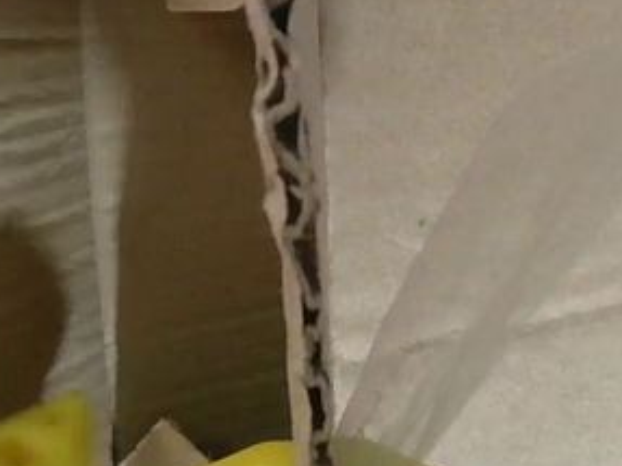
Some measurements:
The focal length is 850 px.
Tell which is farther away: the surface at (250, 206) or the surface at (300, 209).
The surface at (250, 206), by depth.
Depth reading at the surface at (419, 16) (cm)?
The surface at (419, 16) sits about 9.4 cm away.
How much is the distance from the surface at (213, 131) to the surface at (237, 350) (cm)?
It comes to 6.3 cm.
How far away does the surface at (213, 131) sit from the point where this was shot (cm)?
That's 23.4 cm.
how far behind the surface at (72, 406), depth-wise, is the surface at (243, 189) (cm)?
4.3 cm.
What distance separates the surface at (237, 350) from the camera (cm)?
It's 24.5 cm away.
